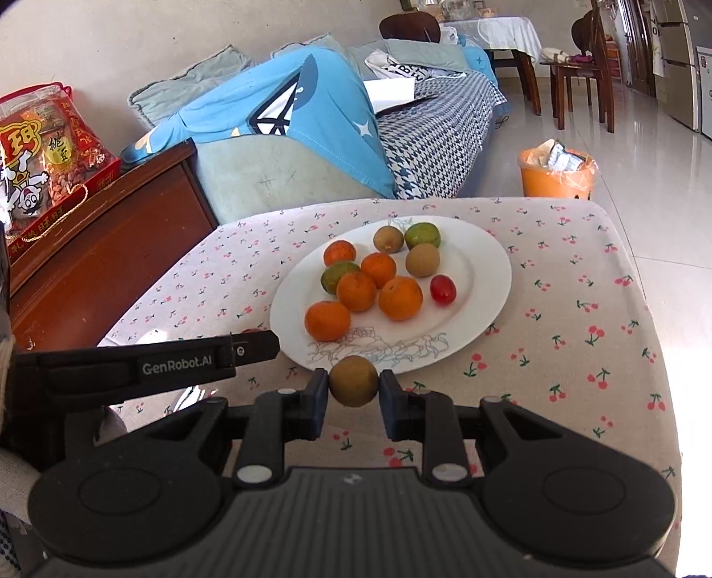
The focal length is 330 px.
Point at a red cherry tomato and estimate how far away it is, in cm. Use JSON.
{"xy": [443, 291], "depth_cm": 23.5}
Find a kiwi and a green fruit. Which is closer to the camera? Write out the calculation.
Kiwi: pixel (354, 376), depth ~ 12.9 cm
Green fruit: pixel (418, 233), depth ~ 28.9 cm
Compare the depths: 12.9 < 28.9
Closer to the camera: kiwi
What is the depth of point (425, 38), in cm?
146.6
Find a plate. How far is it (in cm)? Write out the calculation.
Location: (473, 259)
Edge pixels: (271, 328), (510, 265)
Apparent size = sqrt((510 - 271)**2 + (328 - 265)**2) = 247 px
Real size ~ 19.9 cm
Distance from the camera = focal length * real size / apparent size = 330 * 19.9 / 247 = 26.6 cm
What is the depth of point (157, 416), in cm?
24.0
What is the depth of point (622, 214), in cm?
76.7
